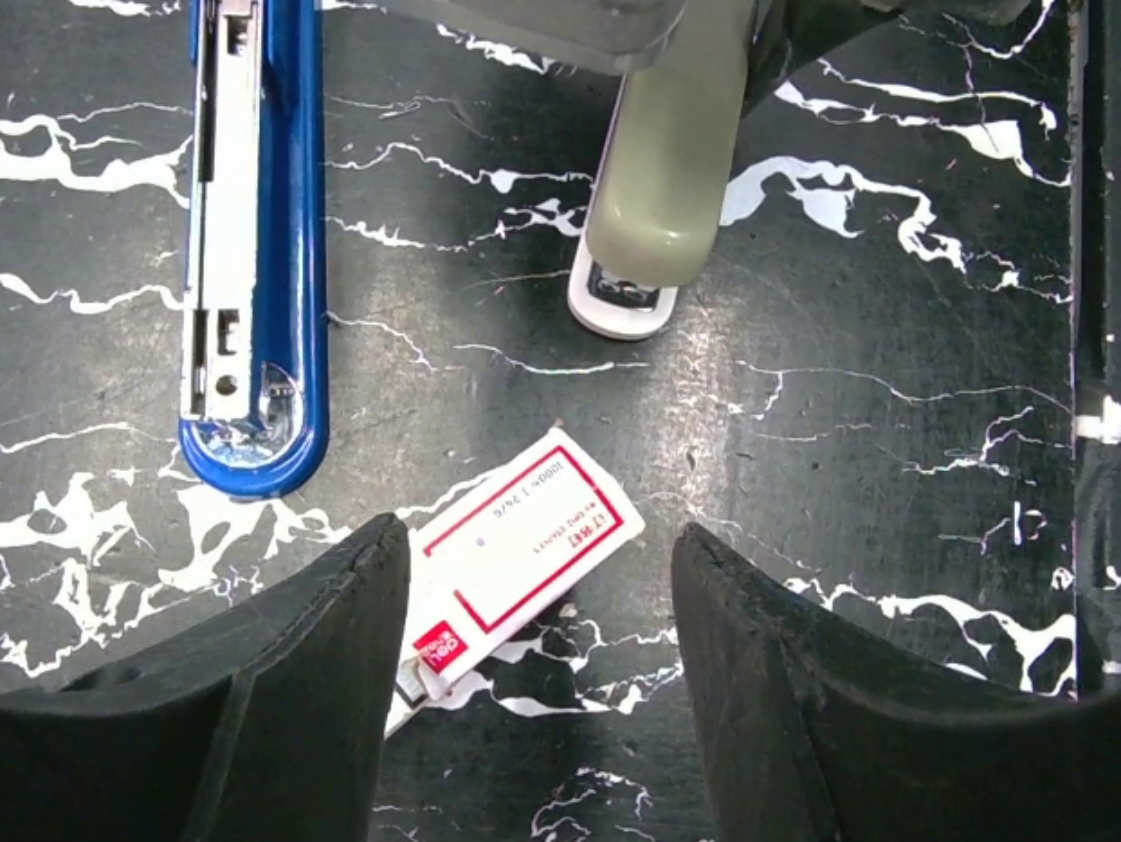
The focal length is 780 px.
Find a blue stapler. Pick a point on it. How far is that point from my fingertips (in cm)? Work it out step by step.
Where the fingertips would meet: pixel (537, 533), depth ≈ 14.9 cm
Blue stapler: pixel (253, 433), depth ≈ 19.2 cm
Ahead = object depth - fingertip depth = 19.2 - 14.9 = 4.3 cm
Right of the fingertips ≈ -7.1 cm
Down from the fingertips ≈ -1.9 cm
Distance = √(ahead² + right² + down²) = √(4.3² + (-7.1)² + (-1.9)²) = 8.5 cm
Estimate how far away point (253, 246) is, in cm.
18.6
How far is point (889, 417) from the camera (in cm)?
22.5
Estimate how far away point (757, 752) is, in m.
0.088
